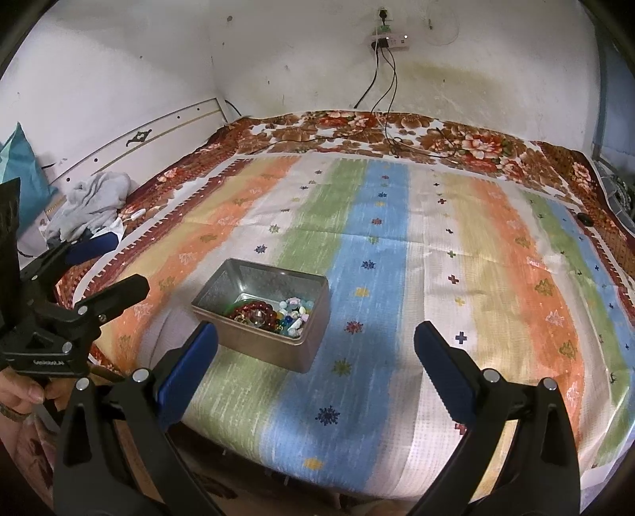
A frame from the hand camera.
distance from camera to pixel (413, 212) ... 47.2 cm
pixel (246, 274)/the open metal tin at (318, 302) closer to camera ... The open metal tin at (318, 302)
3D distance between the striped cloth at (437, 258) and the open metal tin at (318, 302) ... 23.9 cm
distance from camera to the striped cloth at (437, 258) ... 37.3 cm
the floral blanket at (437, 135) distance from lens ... 81.2 cm
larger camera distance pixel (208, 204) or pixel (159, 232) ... Pixel (208, 204)
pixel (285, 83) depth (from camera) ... 103.0 cm
